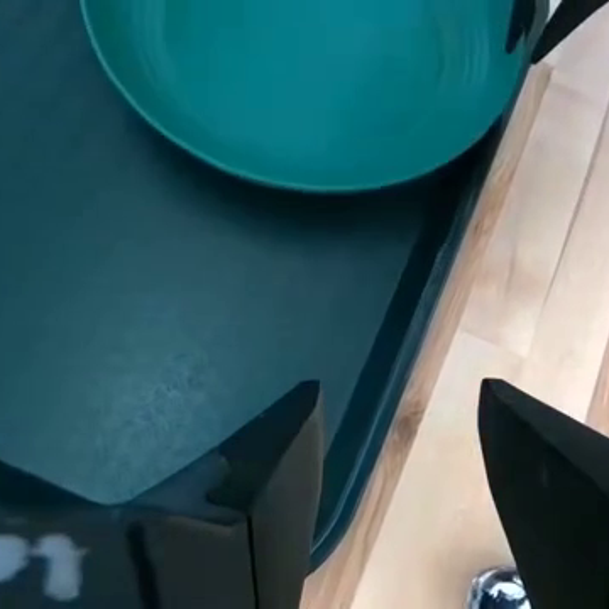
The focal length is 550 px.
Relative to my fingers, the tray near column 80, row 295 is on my left.
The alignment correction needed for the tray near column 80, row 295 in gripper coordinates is 155 mm to the left and 34 mm down.
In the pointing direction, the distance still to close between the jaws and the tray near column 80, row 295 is 172 mm.
